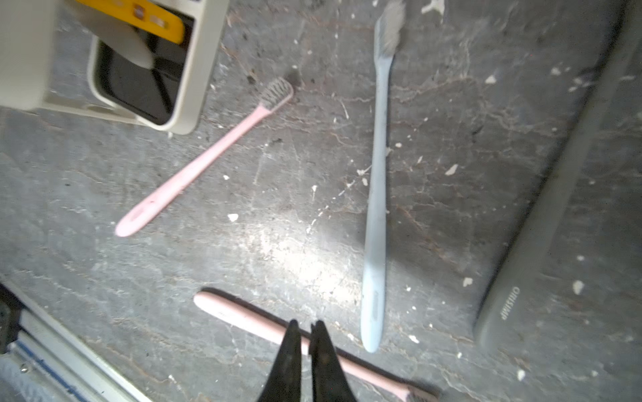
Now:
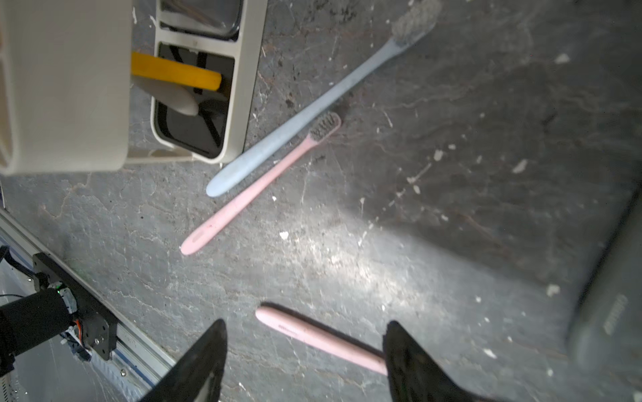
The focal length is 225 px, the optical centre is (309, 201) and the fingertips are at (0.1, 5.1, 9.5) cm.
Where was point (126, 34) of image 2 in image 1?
out of view
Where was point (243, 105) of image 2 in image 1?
[202, 72]
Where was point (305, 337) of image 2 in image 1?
[245, 324]
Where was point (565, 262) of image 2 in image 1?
[478, 258]
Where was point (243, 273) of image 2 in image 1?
[184, 256]
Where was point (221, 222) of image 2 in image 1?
[164, 198]
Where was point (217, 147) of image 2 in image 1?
[167, 113]
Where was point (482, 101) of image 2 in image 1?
[426, 106]
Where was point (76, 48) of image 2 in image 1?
out of view
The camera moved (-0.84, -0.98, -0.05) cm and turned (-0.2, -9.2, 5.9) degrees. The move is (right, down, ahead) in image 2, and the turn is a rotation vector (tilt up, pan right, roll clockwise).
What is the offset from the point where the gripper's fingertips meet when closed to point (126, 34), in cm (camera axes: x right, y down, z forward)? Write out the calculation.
Match in image 1: out of view, so can't triangulate
Depth: about 8.5 cm
Right of the camera: about -6.9 cm
Down from the camera: about -5.9 cm
From the fingertips = (right, down, depth) - fingertips = (-6.9, -5.9, 8.5) - (0.1, 5.1, 9.5) = (-7.0, -11.0, -1.0) cm
Between the fingers? no
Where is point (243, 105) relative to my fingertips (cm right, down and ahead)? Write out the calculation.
Match in image 1: (202, 72)
Lens distortion: small, but non-square pixels can throw off triangulation
Depth: about 15.9 cm
Right of the camera: about -4.6 cm
Down from the camera: about -6.3 cm
From the fingertips = (right, down, depth) - fingertips = (-4.6, -6.3, 15.9) - (0.1, 5.1, 9.5) = (-4.7, -11.4, 6.4) cm
Between the fingers? no
